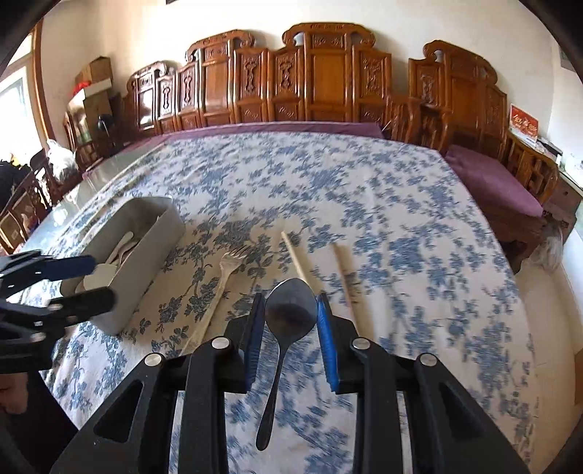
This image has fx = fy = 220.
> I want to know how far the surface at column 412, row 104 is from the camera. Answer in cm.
53.9 centimetres
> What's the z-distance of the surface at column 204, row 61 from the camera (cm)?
103.5 centimetres
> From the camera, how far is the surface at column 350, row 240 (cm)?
28.5 centimetres
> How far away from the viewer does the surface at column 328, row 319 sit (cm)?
9.8 centimetres
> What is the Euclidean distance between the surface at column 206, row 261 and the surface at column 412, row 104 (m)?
0.743 metres
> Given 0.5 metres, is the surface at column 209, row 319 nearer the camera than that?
yep
